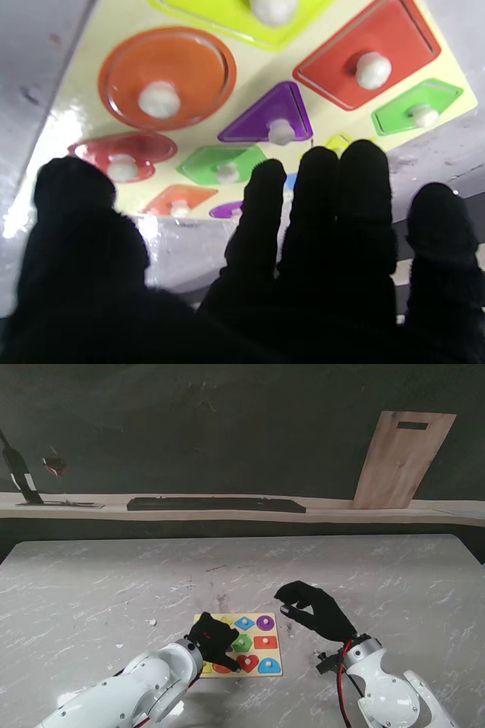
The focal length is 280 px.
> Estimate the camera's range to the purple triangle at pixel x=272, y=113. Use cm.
approximately 13 cm
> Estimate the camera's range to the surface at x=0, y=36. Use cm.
approximately 9 cm
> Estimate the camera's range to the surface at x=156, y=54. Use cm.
approximately 9 cm
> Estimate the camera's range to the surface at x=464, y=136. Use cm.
approximately 20 cm
